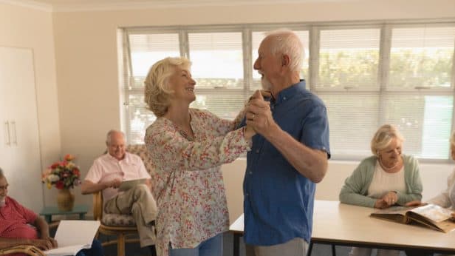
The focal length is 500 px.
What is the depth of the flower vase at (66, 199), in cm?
487.1
